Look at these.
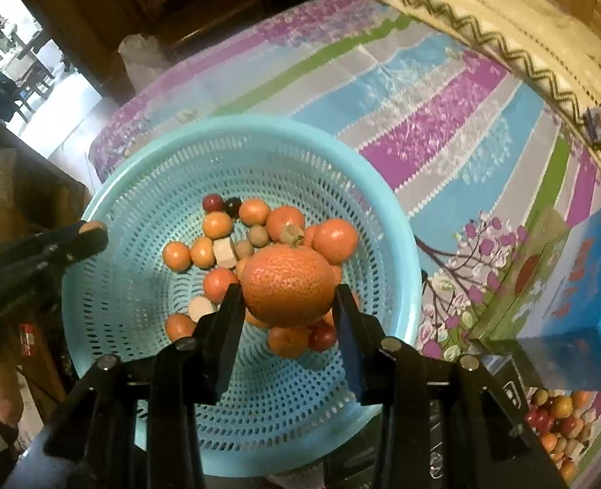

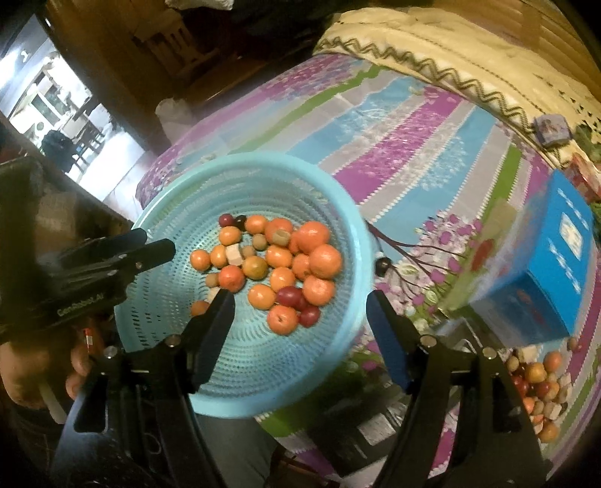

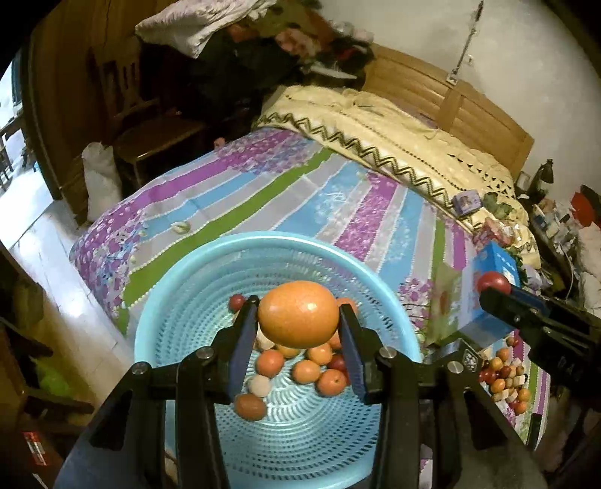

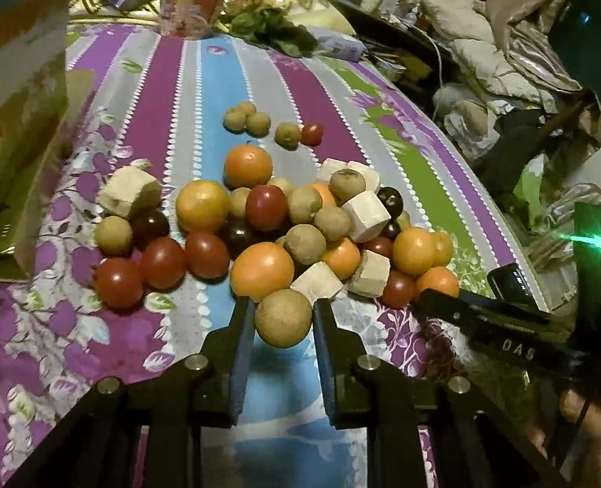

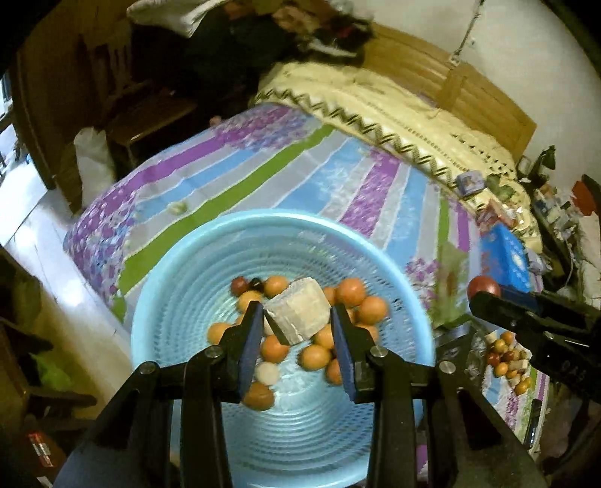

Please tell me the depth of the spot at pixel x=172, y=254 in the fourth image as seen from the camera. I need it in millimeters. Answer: I'd say 161 millimeters.
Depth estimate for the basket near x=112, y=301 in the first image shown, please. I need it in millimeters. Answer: I'd say 256 millimeters.
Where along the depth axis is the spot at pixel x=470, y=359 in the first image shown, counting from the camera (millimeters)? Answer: Roughly 70 millimeters.
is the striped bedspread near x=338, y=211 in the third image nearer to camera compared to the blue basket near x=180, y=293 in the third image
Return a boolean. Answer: False
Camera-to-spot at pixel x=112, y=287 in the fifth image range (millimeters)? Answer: Close to 291 millimeters.
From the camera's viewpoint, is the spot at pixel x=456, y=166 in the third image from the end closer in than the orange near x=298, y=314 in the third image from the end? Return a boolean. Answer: False
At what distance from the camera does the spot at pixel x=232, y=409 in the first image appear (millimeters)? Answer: Looks like 245 millimeters.
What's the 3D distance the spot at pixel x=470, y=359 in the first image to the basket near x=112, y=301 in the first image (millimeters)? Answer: roughly 333 millimeters
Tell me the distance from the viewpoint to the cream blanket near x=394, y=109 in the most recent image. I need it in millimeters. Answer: 841 millimeters or so.
